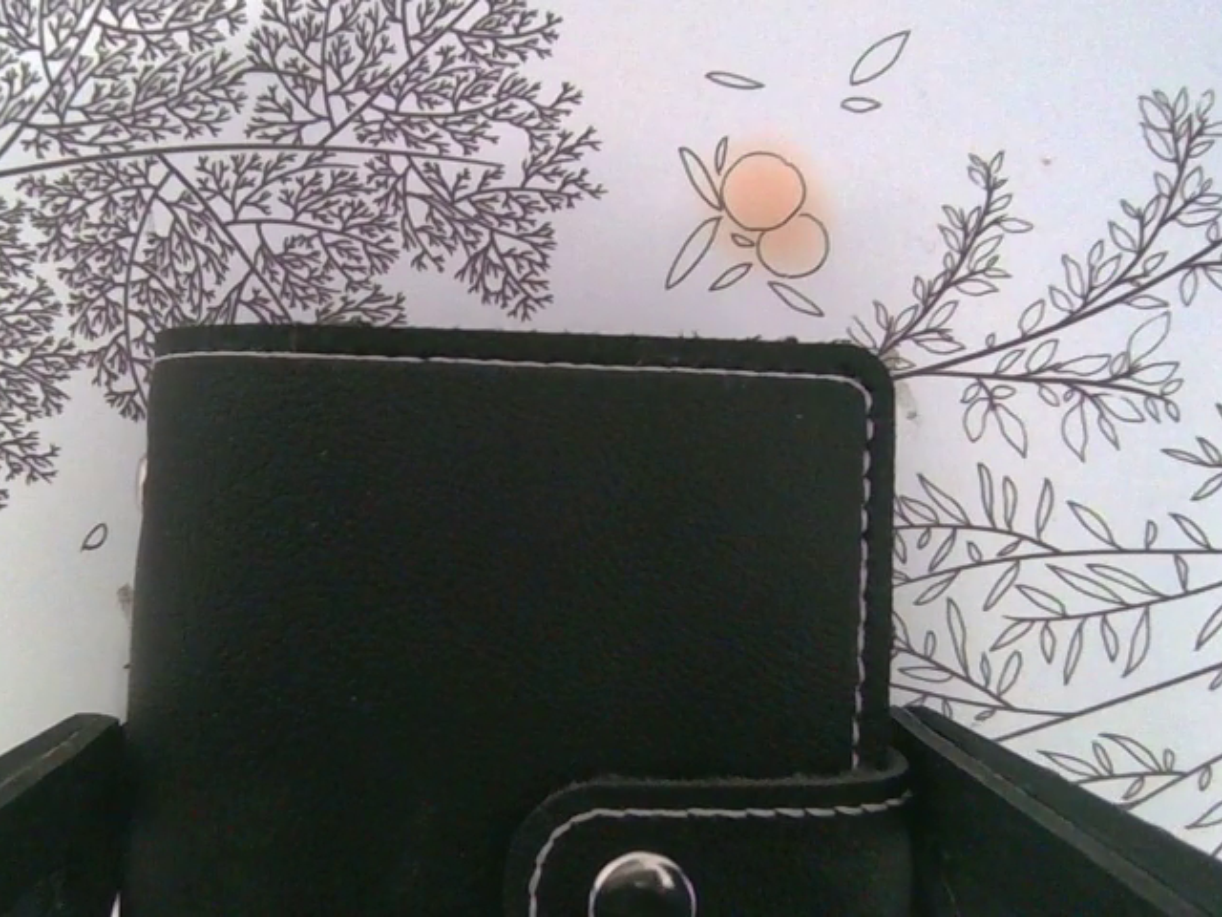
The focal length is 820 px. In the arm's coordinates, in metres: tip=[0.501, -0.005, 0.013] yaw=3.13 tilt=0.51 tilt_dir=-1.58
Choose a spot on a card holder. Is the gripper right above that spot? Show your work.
Card holder: at (499, 554)
Where the gripper would land: (506, 757)
Error right in the image ≈ 0.000 m
Error up in the image ≈ 0.024 m
Image right, in the arm's axes = (cos(yaw), sin(yaw)) = (cos(3.13), sin(3.13)) = (-1.000, 0.012)
Image up, in the arm's axes = (-sin(yaw), cos(yaw)) = (-0.012, -1.000)
Move = error right · image right + error up · image up = 0.000 · (-1.000, 0.012) + 0.024 · (-0.012, -1.000) = (0.000, -0.024) m
Target = tip + move = (0.501, -0.005) + (0.000, -0.024) = (0.501, -0.029) m
Distance to move = √(0.000² + (-0.024)²) = 0.024 m
Lined up (within 0.02 m)? 0.024 ≥ 0.02, so no
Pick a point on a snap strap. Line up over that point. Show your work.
Snap strap: at (718, 831)
Where the gripper would land: (506, 757)
Error right in the image ≈ 0.019 m
Error up in the image ≈ -0.001 m
Image right, in the arm's axes = (cos(yaw), sin(yaw)) = (cos(3.13), sin(3.13)) = (-1.000, 0.012)
Image up, in the arm's axes = (-sin(yaw), cos(yaw)) = (-0.012, -1.000)
Move = error right · image right + error up · image up = 0.019 · (-1.000, 0.012) + (-0.001) · (-0.012, -1.000) = (-0.019, 0.001) m
Target = tip + move = (0.501, -0.005) + (-0.019, 0.001) = (0.482, -0.004) m
Distance to move = √((-0.019)² + 0.001²) = 0.019 m
Lined up already (within 0.02 m)? 0.019 < 0.02, so yes
